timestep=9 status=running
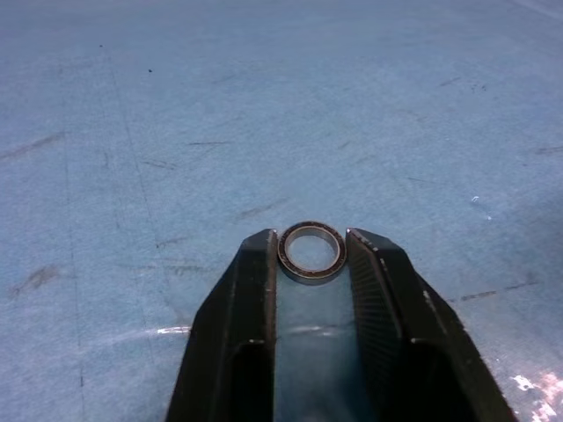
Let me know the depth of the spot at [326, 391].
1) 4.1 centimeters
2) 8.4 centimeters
2
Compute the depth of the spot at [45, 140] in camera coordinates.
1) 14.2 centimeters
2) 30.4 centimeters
1
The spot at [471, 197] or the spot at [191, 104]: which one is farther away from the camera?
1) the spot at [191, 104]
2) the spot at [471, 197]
1
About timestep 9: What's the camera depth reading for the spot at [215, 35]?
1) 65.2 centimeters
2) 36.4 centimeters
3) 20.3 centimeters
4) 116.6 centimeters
3
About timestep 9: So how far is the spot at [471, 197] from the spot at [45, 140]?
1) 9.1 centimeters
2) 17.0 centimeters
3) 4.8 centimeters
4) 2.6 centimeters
2
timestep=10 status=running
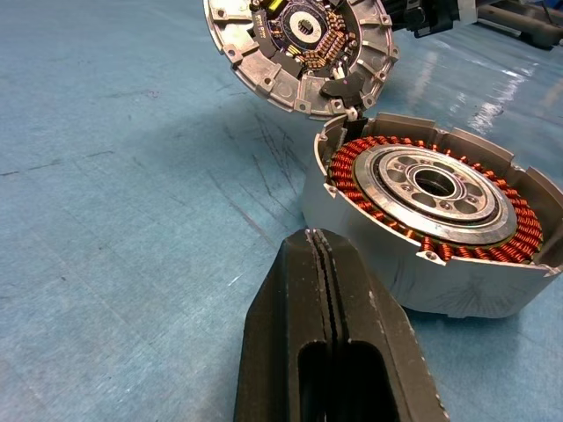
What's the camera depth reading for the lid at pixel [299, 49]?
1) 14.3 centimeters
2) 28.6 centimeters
1
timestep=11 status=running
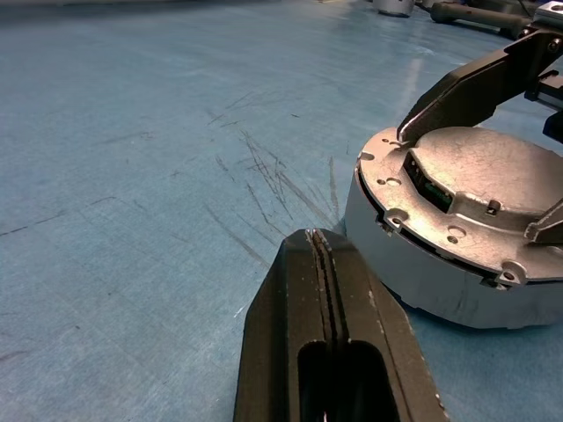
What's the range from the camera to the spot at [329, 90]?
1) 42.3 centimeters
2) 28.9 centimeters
2
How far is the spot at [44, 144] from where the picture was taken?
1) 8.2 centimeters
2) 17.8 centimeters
2
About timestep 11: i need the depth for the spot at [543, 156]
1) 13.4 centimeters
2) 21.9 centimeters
1
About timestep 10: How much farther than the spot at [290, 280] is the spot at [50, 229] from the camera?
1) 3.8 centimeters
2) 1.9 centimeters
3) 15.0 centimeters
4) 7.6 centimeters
1
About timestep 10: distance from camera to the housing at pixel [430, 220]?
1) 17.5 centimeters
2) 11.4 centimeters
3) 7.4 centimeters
2
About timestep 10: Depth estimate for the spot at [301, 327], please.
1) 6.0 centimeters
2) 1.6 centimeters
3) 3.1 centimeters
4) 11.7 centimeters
1
